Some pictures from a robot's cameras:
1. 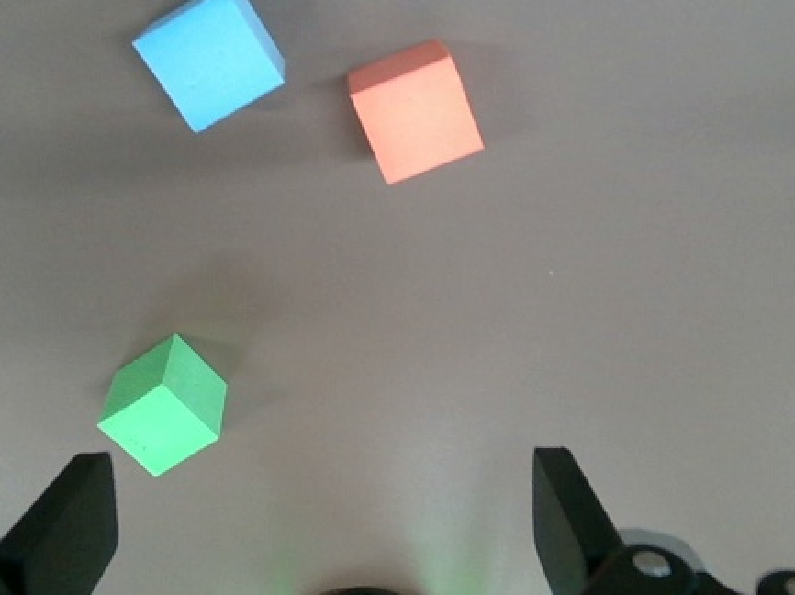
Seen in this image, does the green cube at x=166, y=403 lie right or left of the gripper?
Left.

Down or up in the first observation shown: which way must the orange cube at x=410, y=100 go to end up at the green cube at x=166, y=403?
Down.

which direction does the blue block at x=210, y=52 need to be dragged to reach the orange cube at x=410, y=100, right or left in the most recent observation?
Right.

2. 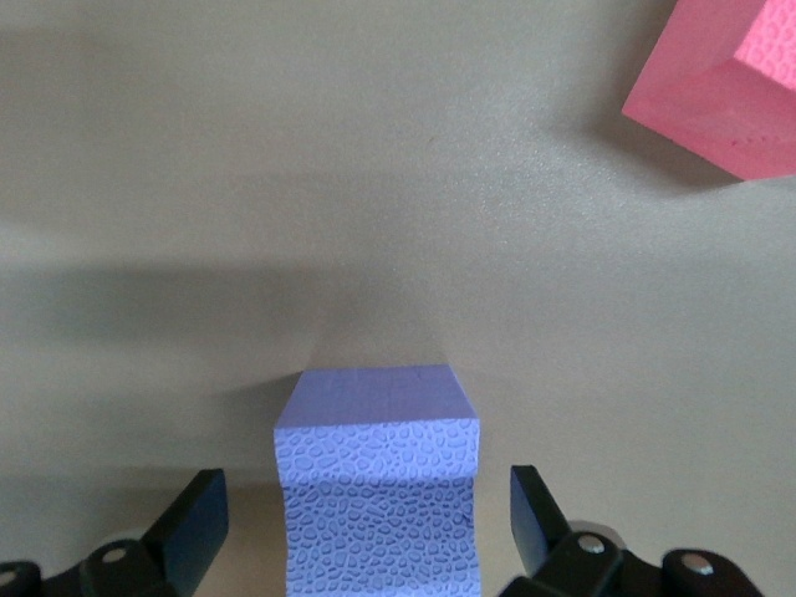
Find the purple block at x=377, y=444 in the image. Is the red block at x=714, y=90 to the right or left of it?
Right.

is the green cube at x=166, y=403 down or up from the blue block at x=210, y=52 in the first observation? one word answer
Down.

